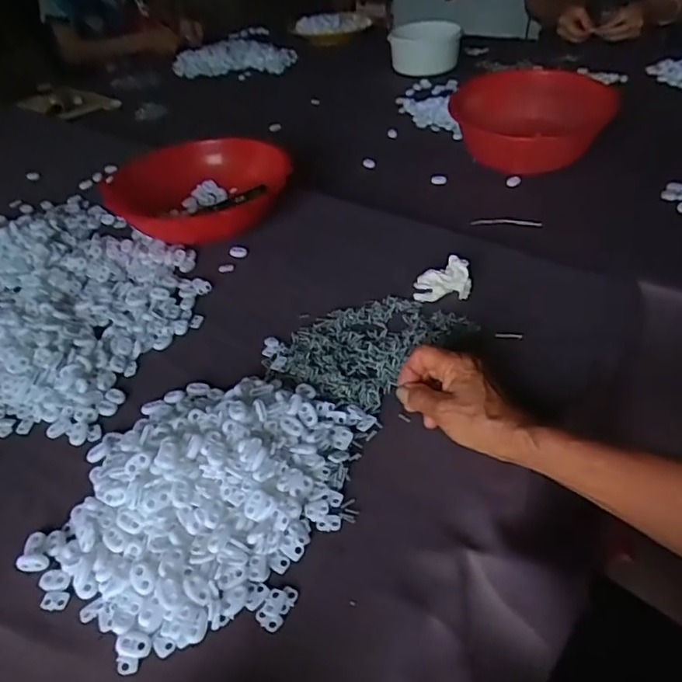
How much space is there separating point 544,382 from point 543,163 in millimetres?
389

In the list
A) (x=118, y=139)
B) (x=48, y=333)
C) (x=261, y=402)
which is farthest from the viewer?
(x=118, y=139)

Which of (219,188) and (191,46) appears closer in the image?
(219,188)

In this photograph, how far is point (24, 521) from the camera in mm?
464

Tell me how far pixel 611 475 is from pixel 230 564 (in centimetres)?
27.4

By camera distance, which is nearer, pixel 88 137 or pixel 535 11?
pixel 88 137

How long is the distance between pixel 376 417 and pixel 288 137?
77.0cm

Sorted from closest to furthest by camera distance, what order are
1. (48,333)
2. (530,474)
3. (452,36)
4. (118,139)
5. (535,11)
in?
1. (530,474)
2. (48,333)
3. (118,139)
4. (452,36)
5. (535,11)

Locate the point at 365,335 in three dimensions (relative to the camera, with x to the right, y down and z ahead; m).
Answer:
(0.026, -0.005, 0.609)

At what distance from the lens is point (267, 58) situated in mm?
1436

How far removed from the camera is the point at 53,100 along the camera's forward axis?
4.230ft

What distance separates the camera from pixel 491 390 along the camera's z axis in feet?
1.508

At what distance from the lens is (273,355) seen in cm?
59.7

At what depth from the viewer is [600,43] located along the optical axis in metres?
1.237

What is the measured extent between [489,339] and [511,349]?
0.93 inches

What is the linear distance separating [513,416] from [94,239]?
61.6 centimetres

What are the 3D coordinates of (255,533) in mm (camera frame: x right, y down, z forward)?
(-63, 140, 425)

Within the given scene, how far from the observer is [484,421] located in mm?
451

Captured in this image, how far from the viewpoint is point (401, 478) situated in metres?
0.475

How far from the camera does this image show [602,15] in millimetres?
1256

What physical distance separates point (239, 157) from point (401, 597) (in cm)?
63.5

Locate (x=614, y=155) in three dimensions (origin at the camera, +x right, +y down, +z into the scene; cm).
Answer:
(39.5, -26.8, 84.1)
